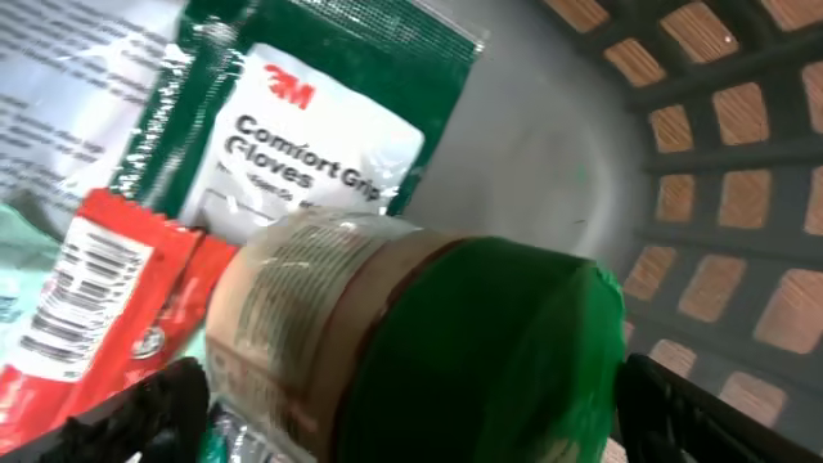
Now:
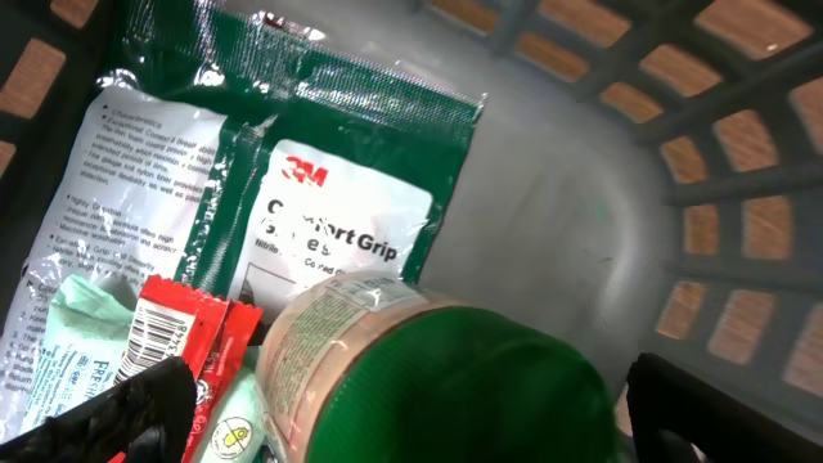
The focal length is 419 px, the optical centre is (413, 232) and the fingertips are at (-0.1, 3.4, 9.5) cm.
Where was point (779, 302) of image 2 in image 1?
[751, 268]
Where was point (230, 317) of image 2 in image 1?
[198, 252]
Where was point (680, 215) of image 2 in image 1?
[657, 183]
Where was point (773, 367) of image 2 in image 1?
[744, 324]
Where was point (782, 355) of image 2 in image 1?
[753, 314]
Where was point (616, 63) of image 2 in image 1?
[634, 19]
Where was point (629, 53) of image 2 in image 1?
[651, 9]
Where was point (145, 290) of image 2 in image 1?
[87, 208]
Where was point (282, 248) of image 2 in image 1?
[251, 175]
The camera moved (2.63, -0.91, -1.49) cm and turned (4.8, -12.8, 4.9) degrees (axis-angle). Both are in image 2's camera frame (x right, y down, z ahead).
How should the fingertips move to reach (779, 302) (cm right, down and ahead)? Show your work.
In image 1: (751, 268)
Lens distortion: small
Without the rotation = (751, 268) rotated by (-4.8, 12.8, -4.9) degrees = (952, 276)
Disparity in x = 952 − 779 = 173 px
Pixels from centre = 952 − 413 = 539 px
Depth = (focal length × move right − pixels from centre × move ahead) ÷ disparity = (419 × 2.63 − 539 × (-1.49)) ÷ 173 = (1101.97 − (-803.11)) ÷ 173 = 1905.08 ÷ 173 = 11.0 cm
Right of the camera ≈ 9.8 cm
Down from the camera ≈ 1.9 cm
From the fingertips = (right, down, depth) − fingertips = (9.8, 1.9, 11.0) − (-0.1, 3.4, 9.5) = (9.9, -1.5, 1.5) cm
Between the fingers? no
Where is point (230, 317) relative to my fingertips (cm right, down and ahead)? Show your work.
In image 1: (198, 252)
Lens distortion: small
Without the rotation = (198, 252) rotated by (-4.8, 12.8, -4.9) degrees = (308, 298)
Disparity in x = 308 − 230 = 78 px
Pixels from centre = 308 − 413 = -105 px
Depth = (focal length × move right − pixels from centre × move ahead) ÷ disparity = (419 × 2.63 − (-105) × (-1.49)) ÷ 78 = (1101.97 − 156.45) ÷ 78 = 945.52 ÷ 78 = 12.1 cm
Right of the camera = (x − centre x) × depth ÷ focal length = (230 − 413) × 12.1 ÷ 419 = -5.3 cm
Down from the camera = (y − centre y) × depth ÷ focal length = (317 − 232) × 12.1 ÷ 419 = 2.5 cm
From the fingertips = (right, down, depth) − fingertips = (-5.3, 2.5, 12.1) − (-0.1, 3.4, 9.5) = (-5.2, -0.9, 2.6) cm
Between the fingers? no
